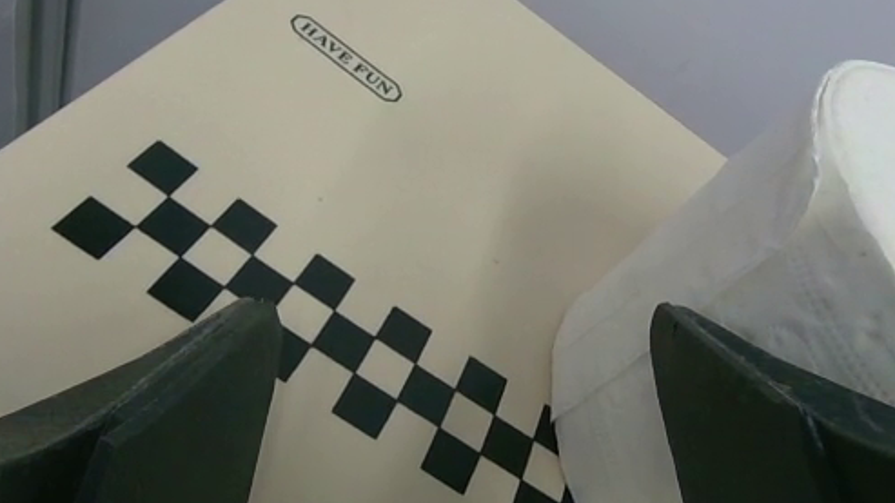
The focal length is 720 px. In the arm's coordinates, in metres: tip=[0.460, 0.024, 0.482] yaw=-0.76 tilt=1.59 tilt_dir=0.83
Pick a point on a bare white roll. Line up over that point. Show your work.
Bare white roll: pixel (854, 242)
Spot straight below the gripper: (397, 396)
Offset right in the picture ≈ 0.041 m
Offset up in the picture ≈ -0.008 m, after correcting for the viewing angle (in raw pixels, the point is above the landing spot)
Picture right, in the arm's axes = (cos(yaw), sin(yaw)) = (cos(-0.76), sin(-0.76)) = (0.725, -0.689)
Picture up, in the arm's axes = (-sin(yaw), cos(yaw)) = (0.689, 0.725)
Move = offset right × picture right + offset up × picture up = 0.041 × (0.725, -0.689) + (-0.008) × (0.689, 0.725) = (0.024, -0.034) m
Goal = tip + move = (0.460, 0.024) + (0.024, -0.034) = (0.484, -0.010) m
Length of the move = √(0.024² + (-0.034)²) = 0.042 m
Already lined up (within 0.02 m)? 0.042 ≥ 0.02, so no
